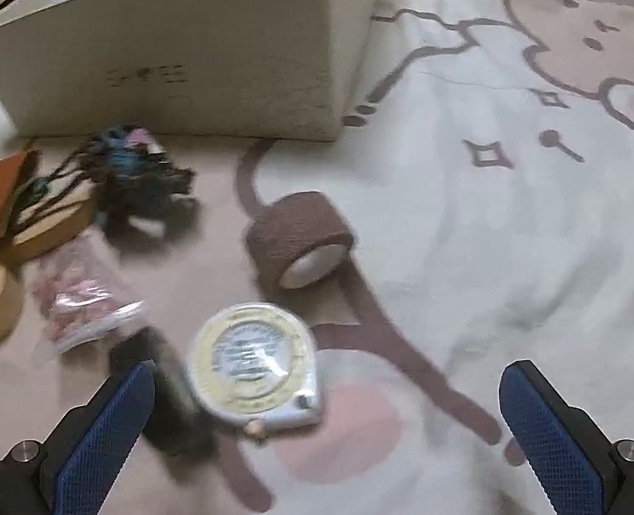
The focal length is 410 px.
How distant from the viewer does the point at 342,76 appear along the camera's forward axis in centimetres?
23.0

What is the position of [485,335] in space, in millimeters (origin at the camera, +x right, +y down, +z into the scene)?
(73, 35, 165)

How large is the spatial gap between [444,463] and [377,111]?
0.706ft

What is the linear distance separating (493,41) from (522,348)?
298 millimetres

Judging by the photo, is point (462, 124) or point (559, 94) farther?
point (559, 94)

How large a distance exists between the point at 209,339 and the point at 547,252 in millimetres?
168

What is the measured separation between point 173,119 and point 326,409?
0.208m

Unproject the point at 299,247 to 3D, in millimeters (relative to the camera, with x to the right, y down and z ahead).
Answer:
(-6, -4, 154)

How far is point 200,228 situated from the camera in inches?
8.17

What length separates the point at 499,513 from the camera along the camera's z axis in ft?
0.396

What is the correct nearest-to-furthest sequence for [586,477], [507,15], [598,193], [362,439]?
[586,477] → [362,439] → [598,193] → [507,15]

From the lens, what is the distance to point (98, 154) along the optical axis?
0.195 meters

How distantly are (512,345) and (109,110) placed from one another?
0.292 metres

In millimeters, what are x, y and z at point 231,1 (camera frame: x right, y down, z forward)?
(-44, -130, 175)

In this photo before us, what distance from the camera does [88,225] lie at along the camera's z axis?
0.217m

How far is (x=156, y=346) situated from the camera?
5.82 inches

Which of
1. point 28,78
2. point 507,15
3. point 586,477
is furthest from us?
point 507,15

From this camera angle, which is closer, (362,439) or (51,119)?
(362,439)

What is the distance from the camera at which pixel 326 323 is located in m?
0.175

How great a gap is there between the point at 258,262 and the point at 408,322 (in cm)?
6.9

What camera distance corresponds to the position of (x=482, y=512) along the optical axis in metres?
0.122

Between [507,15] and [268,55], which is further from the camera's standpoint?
[507,15]

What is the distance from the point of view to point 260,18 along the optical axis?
0.182 m
